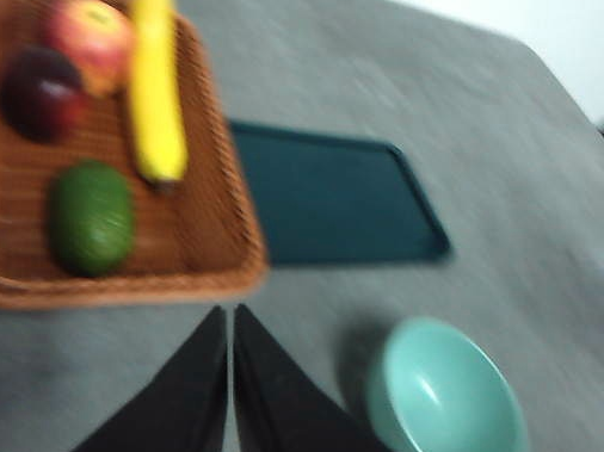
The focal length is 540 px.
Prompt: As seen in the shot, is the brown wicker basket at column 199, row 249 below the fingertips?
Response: no

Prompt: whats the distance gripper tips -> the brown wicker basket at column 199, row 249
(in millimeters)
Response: roughly 277mm

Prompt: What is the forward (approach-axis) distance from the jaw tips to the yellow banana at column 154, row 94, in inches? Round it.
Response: roughly 13in

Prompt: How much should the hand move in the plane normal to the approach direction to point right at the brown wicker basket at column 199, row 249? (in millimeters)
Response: left 24mm, down 109mm

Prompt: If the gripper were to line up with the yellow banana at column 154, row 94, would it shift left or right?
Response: left

